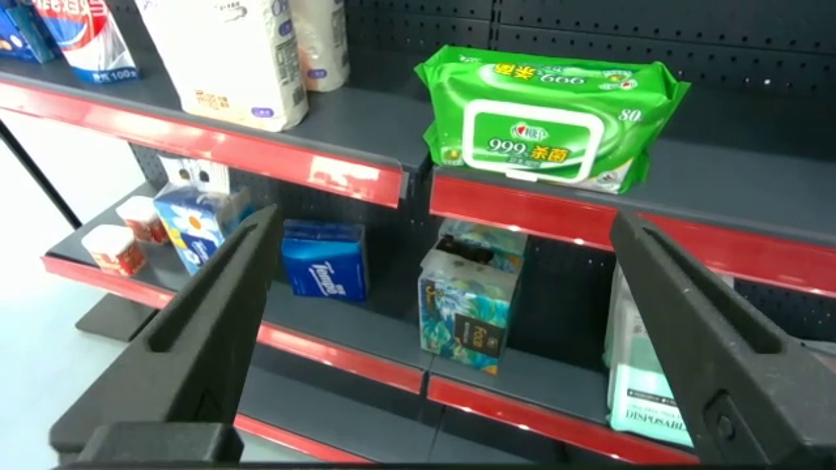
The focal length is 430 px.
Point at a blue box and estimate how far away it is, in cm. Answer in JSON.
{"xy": [323, 247], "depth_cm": 72.5}
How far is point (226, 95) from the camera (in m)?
0.466
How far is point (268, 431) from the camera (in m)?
1.021
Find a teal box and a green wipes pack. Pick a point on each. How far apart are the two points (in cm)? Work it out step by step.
Teal box: at (465, 289), depth: about 58.4 cm
Green wipes pack: at (546, 119), depth: about 35.2 cm
Gap in the image plane: about 17.1 cm
Depth gap = 58.4 - 35.2 = 23.2 cm
Distance = sqrt(gap in the image plane^2 + depth gap^2) = sqrt(17.1^2 + 23.2^2) = 28.8 cm
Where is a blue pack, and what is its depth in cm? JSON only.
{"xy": [28, 43], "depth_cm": 60.0}
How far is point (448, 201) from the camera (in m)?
0.427
